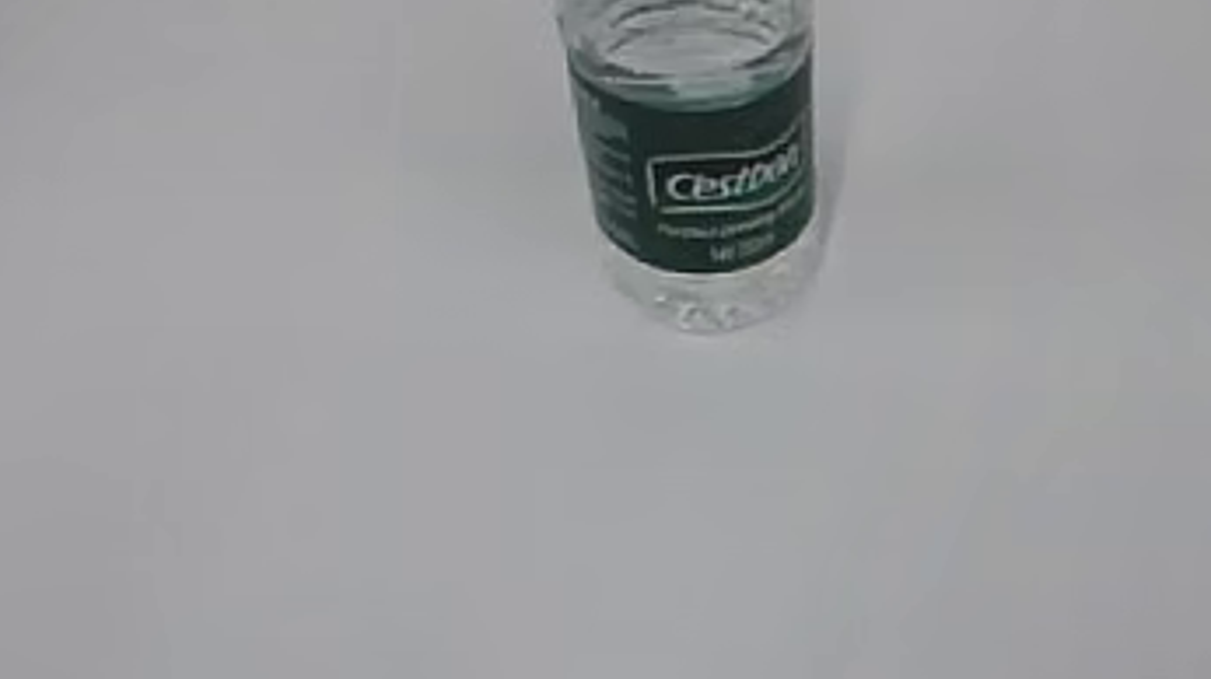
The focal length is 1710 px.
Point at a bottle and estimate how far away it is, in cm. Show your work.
Position in the image: (687, 36)
Edges: (554, 13), (813, 0)
Size in the image = √((813 − 554)² + (13 − 0)²) = 259 px
Actual size ≈ 5.9 cm
Depth = focal length × actual size / size in the image = 1710 × 5.9 / 259 = 39.0 cm
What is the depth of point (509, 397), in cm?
44.2
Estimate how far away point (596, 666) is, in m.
0.39
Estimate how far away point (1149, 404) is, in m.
0.43
